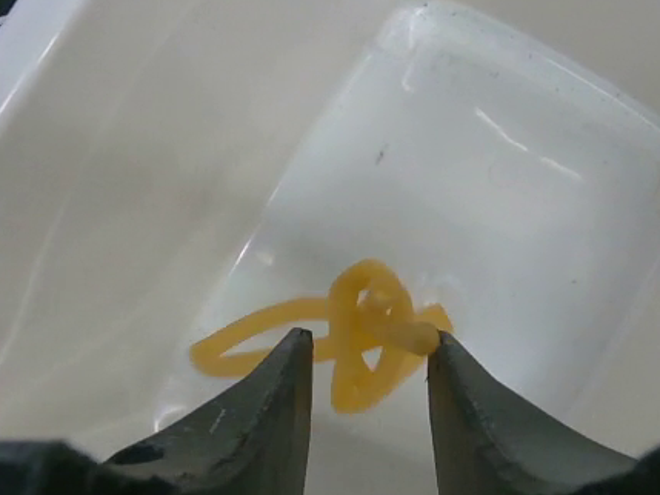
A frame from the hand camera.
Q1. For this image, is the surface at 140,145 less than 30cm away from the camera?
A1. Yes.

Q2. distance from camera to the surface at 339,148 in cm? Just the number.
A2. 31.2

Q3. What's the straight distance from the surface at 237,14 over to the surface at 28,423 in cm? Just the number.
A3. 15.8

